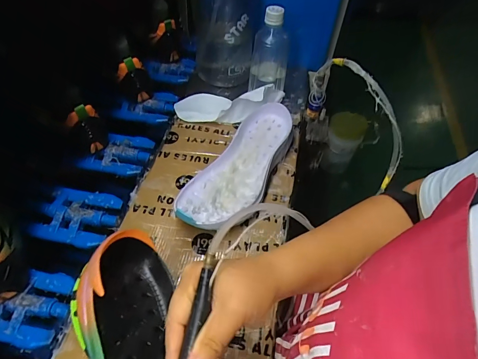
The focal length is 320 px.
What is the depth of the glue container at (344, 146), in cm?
72.8
